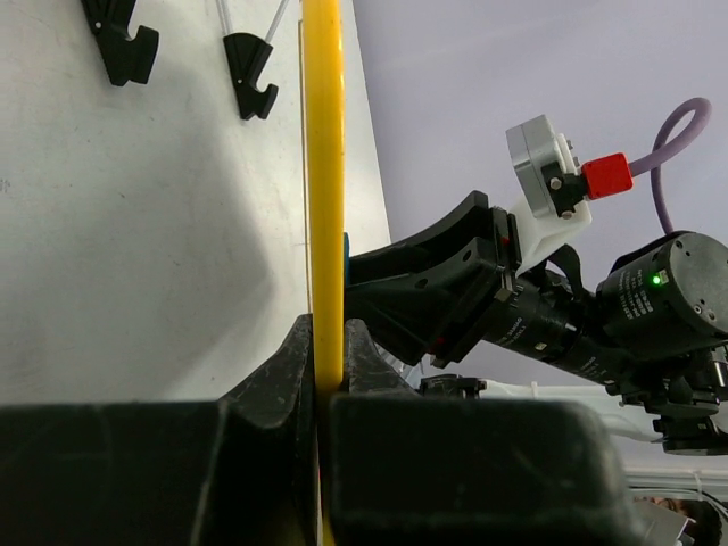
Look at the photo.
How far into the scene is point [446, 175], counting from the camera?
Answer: Approximately 0.81 m.
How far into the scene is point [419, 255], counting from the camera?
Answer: Approximately 0.30 m.
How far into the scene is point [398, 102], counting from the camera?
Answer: Approximately 0.82 m.
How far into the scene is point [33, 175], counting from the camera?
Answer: Approximately 0.22 m.
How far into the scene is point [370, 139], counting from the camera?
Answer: Approximately 0.78 m.
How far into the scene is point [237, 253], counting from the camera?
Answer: Approximately 0.37 m.
